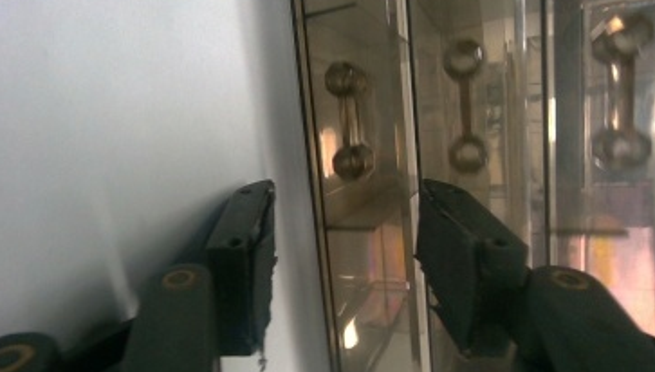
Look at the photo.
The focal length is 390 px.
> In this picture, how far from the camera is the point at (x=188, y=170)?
8.7 cm
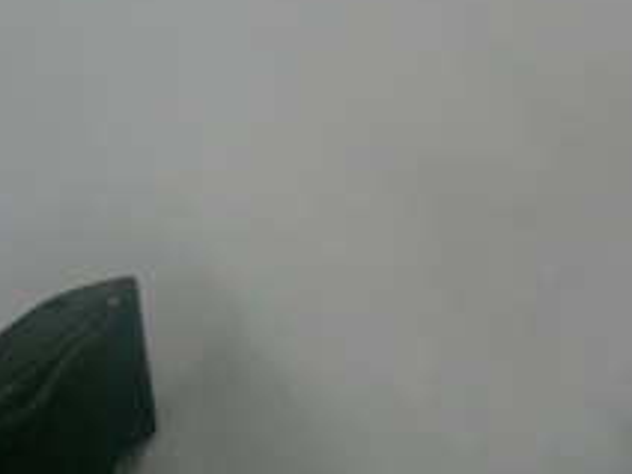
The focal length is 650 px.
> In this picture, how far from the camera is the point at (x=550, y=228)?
11.1 cm
